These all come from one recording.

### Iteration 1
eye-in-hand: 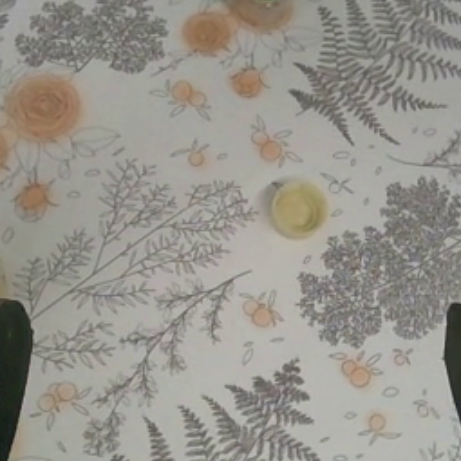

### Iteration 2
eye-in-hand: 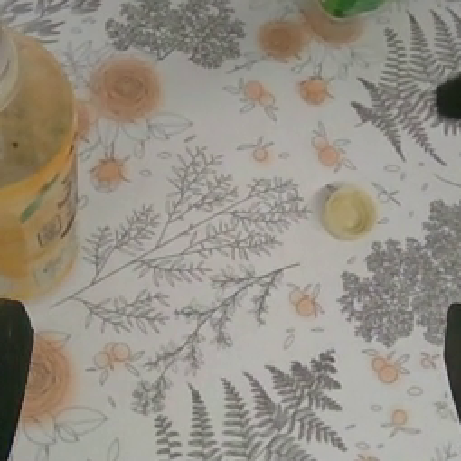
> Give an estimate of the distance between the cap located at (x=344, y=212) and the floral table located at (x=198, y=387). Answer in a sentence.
The real-world distance between the cap located at (x=344, y=212) and the floral table located at (x=198, y=387) is approximately 135 mm.
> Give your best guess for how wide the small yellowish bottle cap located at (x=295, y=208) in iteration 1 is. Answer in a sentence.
The physical width of the small yellowish bottle cap located at (x=295, y=208) in iteration 1 comes out to 32 mm.
